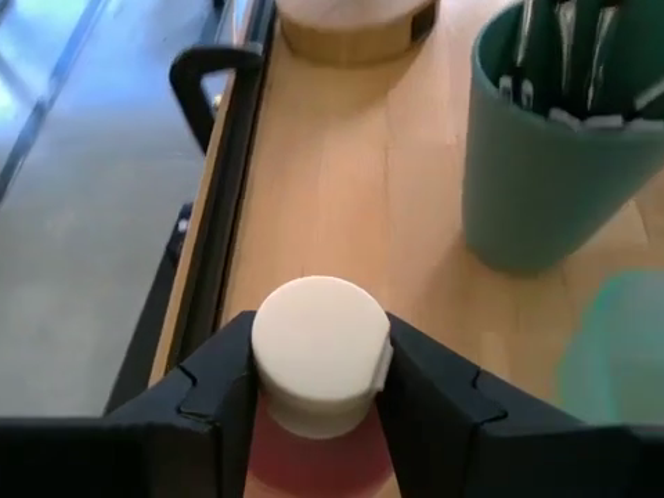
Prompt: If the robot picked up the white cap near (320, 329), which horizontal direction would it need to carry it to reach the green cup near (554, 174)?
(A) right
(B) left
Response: A

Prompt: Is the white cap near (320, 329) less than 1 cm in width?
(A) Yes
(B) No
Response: B

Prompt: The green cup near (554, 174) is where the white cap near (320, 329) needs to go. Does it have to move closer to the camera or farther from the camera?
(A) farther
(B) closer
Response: A

